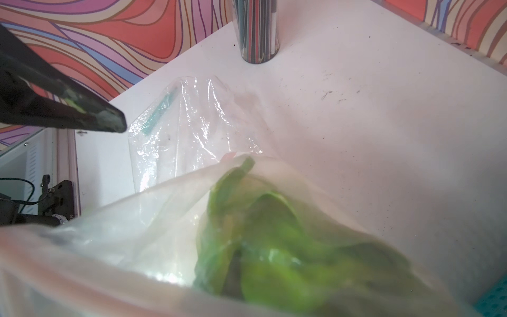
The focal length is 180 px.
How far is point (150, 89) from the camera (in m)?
0.414
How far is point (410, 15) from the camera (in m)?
0.350
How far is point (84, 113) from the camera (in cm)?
11.0
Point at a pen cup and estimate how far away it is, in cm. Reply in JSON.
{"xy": [254, 13], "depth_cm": 29.8}
